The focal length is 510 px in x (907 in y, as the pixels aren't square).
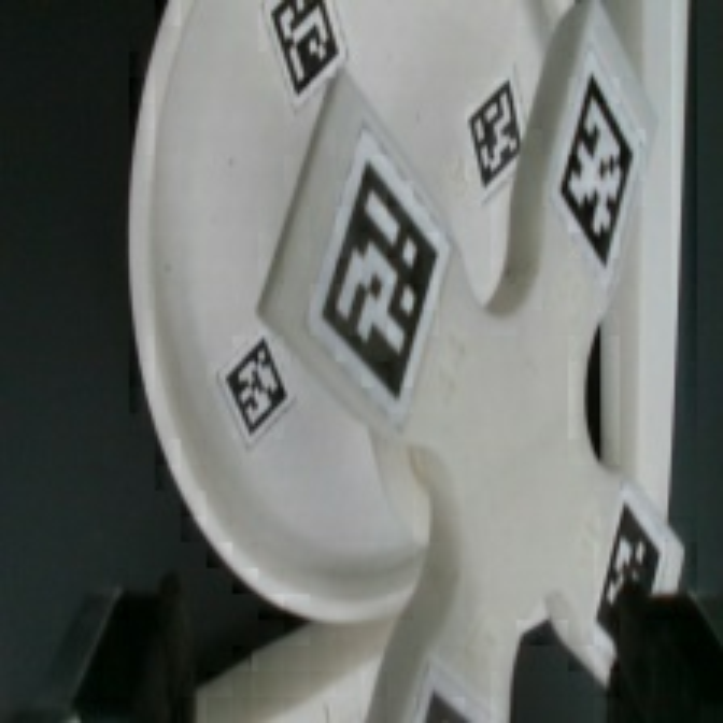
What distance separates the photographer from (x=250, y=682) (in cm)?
25.0

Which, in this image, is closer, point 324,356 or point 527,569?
point 324,356

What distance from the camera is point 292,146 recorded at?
199 millimetres

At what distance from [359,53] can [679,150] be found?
135 mm

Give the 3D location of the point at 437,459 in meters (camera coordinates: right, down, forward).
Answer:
(0.015, 0.012, 0.106)

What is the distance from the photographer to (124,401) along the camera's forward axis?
0.216m

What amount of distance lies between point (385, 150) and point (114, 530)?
18.7cm

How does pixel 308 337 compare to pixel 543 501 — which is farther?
pixel 543 501

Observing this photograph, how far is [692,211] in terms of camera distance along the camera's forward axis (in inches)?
10.19

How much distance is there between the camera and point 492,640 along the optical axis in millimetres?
112

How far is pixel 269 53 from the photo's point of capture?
191 mm

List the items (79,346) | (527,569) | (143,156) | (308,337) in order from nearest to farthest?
(308,337) < (527,569) < (143,156) < (79,346)

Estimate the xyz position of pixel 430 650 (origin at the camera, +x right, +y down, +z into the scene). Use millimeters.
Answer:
(13, 34, 105)

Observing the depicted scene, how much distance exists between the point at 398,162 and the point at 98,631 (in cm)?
6.6

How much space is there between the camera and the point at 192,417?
0.206m

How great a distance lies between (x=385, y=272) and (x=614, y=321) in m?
0.192

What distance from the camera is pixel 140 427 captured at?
220mm

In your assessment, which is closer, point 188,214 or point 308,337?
point 308,337

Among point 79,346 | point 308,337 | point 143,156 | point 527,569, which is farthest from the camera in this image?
point 79,346

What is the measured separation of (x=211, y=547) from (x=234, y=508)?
29mm

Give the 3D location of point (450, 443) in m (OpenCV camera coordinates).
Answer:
(0.017, 0.010, 0.105)

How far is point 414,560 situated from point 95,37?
0.593ft

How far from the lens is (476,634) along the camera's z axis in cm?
11.0
